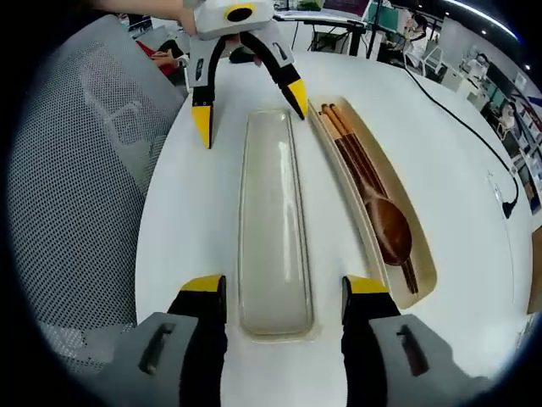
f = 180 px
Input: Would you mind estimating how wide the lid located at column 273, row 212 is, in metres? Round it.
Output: 0.05
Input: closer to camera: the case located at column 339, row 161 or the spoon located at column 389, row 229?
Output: spoon
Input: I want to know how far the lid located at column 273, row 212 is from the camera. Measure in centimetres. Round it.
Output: 15
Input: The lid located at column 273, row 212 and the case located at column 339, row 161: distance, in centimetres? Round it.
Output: 7
